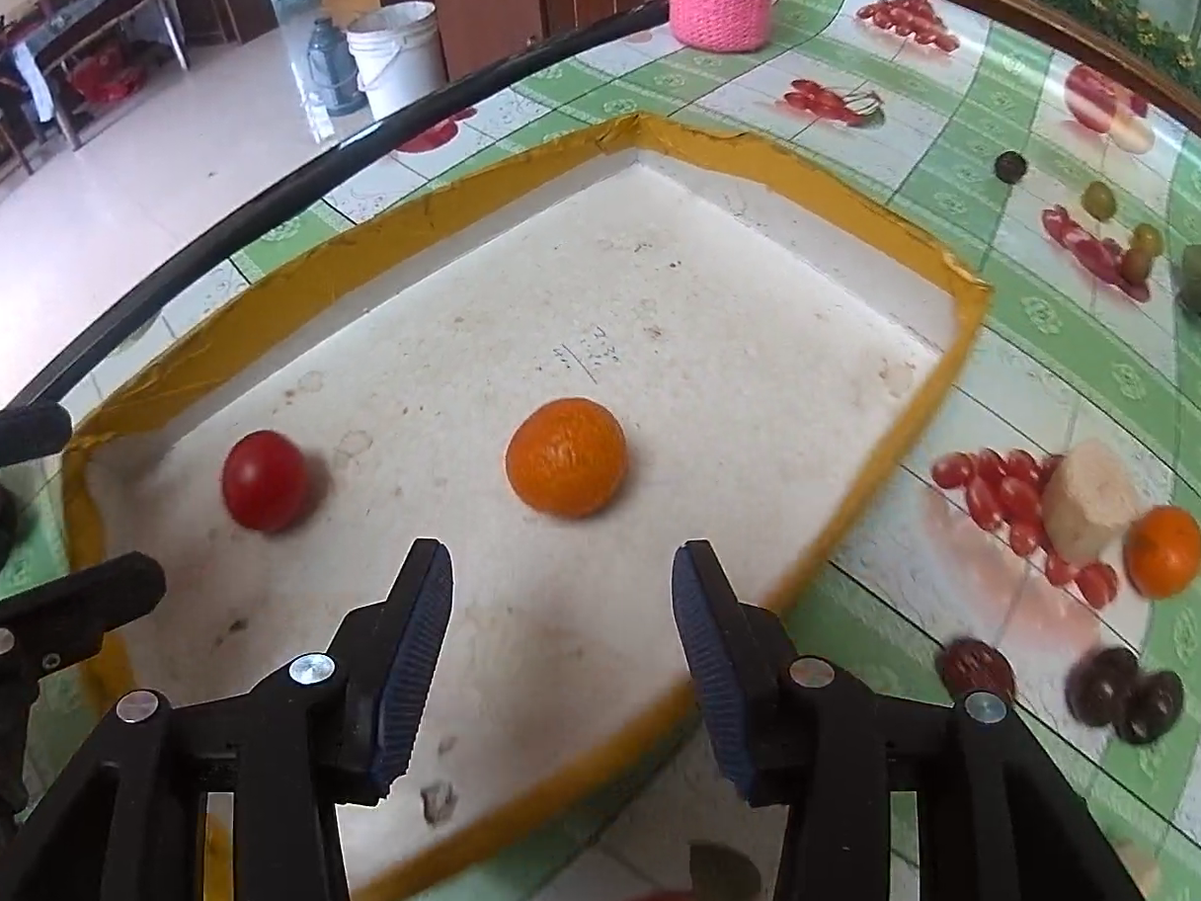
In reality, the small orange at x=568, y=449 is 3 centimetres wide.
The estimated distance from the small orange at x=568, y=449 to the red fruit at x=261, y=476 is 10 centimetres.
